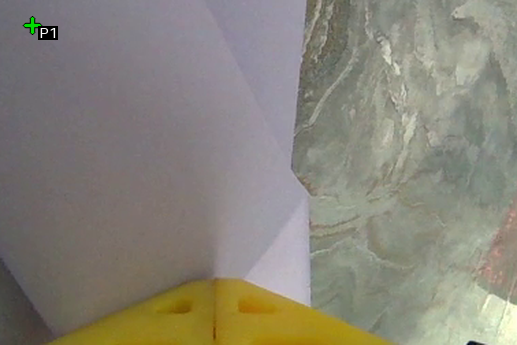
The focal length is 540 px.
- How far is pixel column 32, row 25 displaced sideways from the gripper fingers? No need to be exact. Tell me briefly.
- It comes to 2 cm to the left.
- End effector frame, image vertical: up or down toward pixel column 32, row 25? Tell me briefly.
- Go up to aim at pixel column 32, row 25.
